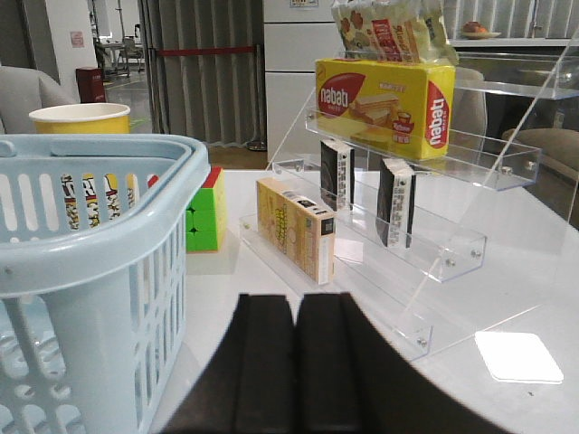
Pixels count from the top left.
What distance is pixel [459, 373] from the camera at? [metres]
0.38
What's the as-the-crow-flies distance from the yellow wafer box at [385, 104] to pixel [310, 201]? [metres]
0.13
